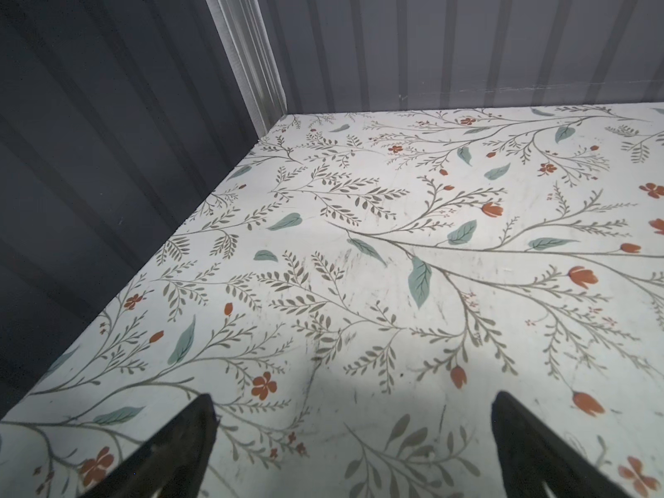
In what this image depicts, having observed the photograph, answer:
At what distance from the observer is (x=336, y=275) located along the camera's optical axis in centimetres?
20.5

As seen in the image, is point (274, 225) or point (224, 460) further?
point (274, 225)

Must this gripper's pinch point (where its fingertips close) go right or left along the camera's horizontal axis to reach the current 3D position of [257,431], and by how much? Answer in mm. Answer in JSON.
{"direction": "left", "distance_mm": 44}

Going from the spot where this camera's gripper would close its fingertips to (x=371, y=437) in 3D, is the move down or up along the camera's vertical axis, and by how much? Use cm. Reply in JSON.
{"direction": "down", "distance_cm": 3.5}

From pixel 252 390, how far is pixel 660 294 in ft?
0.781

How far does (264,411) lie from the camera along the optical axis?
6.10 inches

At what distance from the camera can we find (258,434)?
0.148 meters

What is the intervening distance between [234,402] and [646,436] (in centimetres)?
19.7

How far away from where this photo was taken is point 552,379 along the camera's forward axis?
13.2 cm

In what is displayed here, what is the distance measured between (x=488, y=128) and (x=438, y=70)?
0.119m

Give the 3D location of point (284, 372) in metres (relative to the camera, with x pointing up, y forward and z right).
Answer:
(-0.068, 0.166, -0.027)

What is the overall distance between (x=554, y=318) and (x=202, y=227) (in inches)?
11.34

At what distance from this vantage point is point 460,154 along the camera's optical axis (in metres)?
0.274

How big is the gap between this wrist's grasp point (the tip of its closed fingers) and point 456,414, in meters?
0.072

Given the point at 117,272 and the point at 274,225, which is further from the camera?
the point at 117,272

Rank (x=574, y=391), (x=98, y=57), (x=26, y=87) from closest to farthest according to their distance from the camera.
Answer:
(x=574, y=391) < (x=26, y=87) < (x=98, y=57)

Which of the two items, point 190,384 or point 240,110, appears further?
point 240,110

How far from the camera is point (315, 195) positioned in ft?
0.906

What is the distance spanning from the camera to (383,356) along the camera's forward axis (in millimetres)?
159

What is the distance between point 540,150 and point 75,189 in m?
0.413

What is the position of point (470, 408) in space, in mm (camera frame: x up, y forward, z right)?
(-73, 133, 68)

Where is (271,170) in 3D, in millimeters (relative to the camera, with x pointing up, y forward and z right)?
(83, 326, -68)

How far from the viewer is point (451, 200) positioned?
23.3cm

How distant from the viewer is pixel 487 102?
0.363 metres

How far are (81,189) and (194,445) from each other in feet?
0.852

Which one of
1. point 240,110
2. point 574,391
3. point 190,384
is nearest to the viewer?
point 574,391

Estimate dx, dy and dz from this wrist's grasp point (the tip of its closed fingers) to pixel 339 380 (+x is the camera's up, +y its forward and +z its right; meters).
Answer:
(-0.018, 0.062, -0.002)
